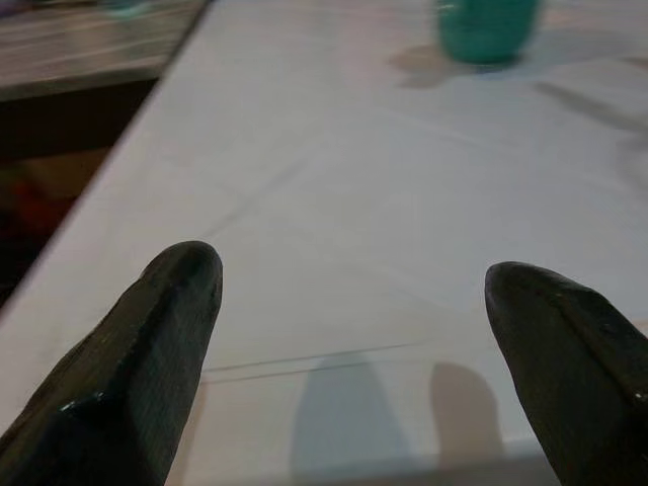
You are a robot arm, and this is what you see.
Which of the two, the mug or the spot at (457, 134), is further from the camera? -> mug
